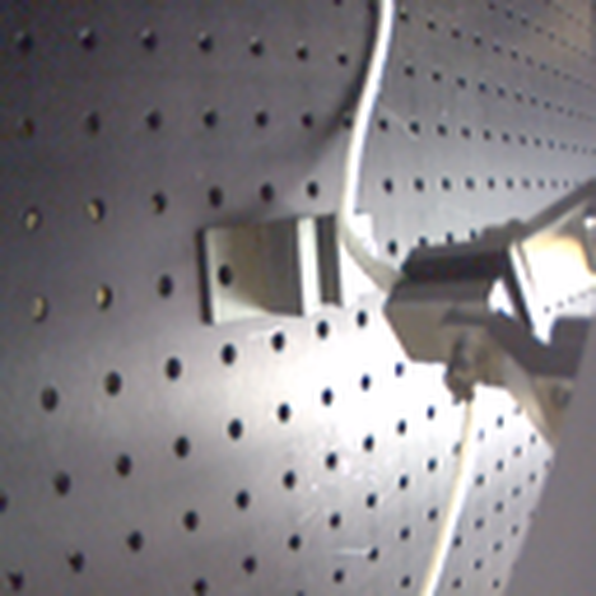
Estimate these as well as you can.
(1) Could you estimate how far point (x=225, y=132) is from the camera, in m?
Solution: Point (x=225, y=132) sits about 0.199m away.
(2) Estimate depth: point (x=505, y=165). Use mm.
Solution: Estimated at 318mm.
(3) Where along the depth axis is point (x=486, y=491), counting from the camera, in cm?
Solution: Depth: 31.8cm.
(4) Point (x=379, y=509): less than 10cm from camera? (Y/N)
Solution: N
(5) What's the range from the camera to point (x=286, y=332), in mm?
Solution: Roughly 219mm.
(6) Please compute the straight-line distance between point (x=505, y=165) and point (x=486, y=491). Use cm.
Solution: Looks like 17.2cm.
